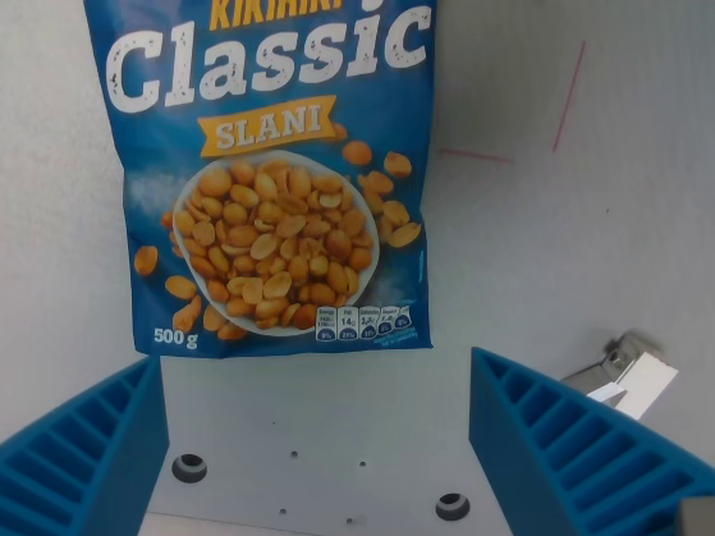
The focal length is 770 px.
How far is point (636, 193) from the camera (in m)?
0.349
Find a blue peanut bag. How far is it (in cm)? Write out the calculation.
Position in the image: (270, 120)
Edges: (125, 179), (424, 179)
Apparent size = 424 - 125 = 299 px
True size ≈ 12.1 cm
Depth = focal length · true size / apparent size = 770 · 12.1 / 299 = 31.2 cm
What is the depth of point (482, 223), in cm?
35.5
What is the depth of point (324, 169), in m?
0.305
